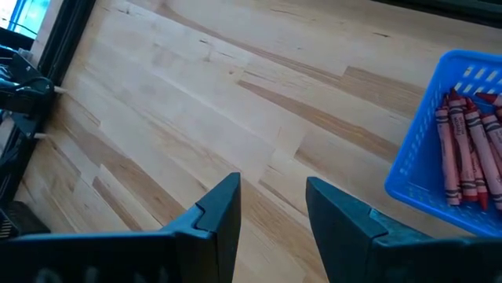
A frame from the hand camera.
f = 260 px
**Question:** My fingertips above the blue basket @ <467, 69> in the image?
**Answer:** no

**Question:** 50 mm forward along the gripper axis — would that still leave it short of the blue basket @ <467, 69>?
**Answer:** yes

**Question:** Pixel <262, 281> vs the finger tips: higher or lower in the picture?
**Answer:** lower

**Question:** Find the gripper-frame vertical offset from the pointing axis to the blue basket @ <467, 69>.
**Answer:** 40 mm up

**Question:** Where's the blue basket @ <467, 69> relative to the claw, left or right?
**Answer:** right

